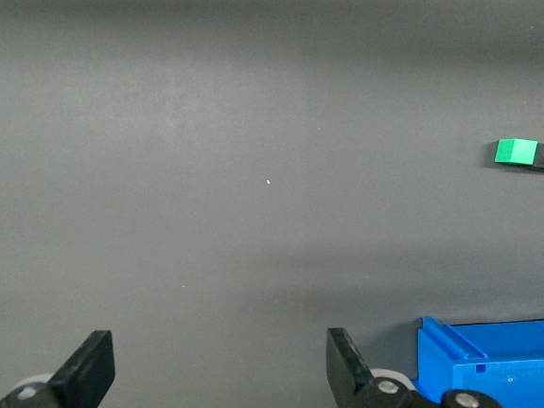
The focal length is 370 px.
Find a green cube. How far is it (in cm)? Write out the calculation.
Position in the image: (513, 150)
Edge pixels: (515, 164), (517, 139)
Apparent span = √((517 − 515)² + (164 − 139)²) = 25 px
Physical span ≈ 3.6 cm
Depth = focal length × physical span ÷ apparent span = 370 × 3.6 ÷ 25 = 53.3 cm
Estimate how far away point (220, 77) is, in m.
0.571
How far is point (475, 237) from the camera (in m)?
0.596
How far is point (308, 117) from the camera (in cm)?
57.6
